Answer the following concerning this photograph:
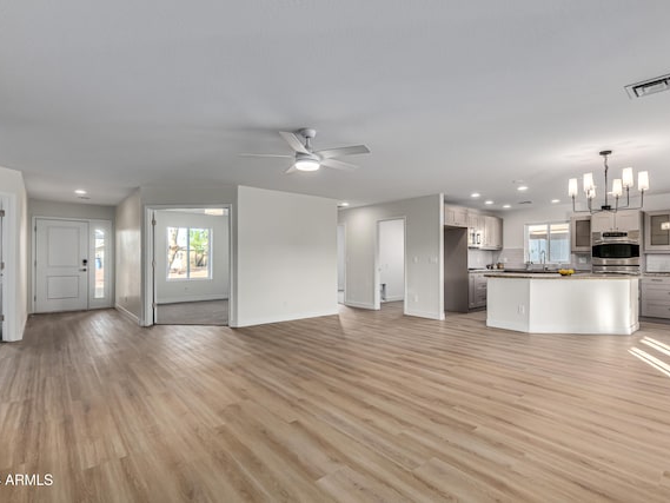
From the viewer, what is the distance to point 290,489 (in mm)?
1924

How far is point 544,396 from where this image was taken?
121 inches

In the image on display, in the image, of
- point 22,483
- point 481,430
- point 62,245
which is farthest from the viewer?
point 62,245

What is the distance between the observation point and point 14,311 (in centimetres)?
543

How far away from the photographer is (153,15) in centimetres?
190

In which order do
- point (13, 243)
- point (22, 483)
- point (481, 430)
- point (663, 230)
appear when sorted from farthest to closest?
point (663, 230) → point (13, 243) → point (481, 430) → point (22, 483)

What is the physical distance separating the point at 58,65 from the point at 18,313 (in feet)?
15.8

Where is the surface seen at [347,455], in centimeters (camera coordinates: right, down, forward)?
(8, 128, 224)

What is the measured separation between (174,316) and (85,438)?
5.34m

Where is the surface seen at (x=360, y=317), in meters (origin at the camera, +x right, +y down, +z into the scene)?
(0.54, 1.35, 7.27)

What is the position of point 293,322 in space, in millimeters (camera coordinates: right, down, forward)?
(-772, 1338, 6767)

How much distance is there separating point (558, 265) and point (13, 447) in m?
9.74

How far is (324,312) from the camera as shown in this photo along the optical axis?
7466 mm

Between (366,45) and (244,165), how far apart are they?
3.13m

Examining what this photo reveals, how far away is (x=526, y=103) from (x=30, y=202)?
9666 mm

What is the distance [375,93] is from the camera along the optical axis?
2736 mm

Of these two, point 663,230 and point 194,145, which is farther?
point 663,230

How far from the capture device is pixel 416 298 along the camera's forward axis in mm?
7457

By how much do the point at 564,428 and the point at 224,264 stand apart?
9.50 meters

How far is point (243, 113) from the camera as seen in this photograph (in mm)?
3154

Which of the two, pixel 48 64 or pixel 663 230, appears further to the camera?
pixel 663 230

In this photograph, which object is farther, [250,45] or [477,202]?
[477,202]

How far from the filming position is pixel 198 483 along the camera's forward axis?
1.99 metres
